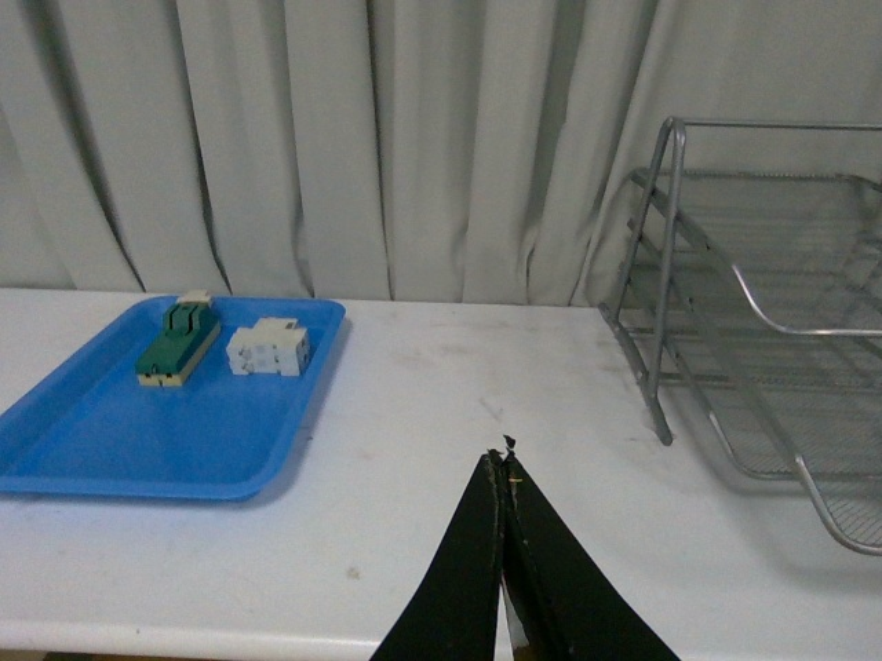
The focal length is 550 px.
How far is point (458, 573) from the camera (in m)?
0.069
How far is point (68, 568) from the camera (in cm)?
38.3
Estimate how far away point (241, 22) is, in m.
0.551
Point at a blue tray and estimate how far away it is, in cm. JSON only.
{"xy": [90, 433], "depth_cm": 50.8}
